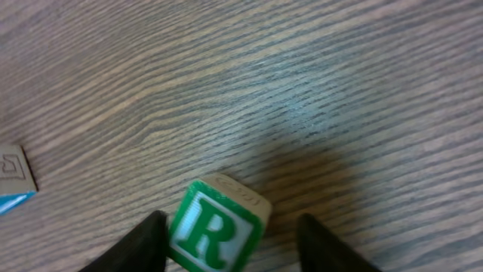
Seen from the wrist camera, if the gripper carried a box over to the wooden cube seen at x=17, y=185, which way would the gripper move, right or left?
left
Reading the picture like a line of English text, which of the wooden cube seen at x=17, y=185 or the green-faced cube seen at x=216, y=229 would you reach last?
the green-faced cube
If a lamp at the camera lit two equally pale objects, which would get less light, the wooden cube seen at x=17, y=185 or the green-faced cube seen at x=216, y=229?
the wooden cube
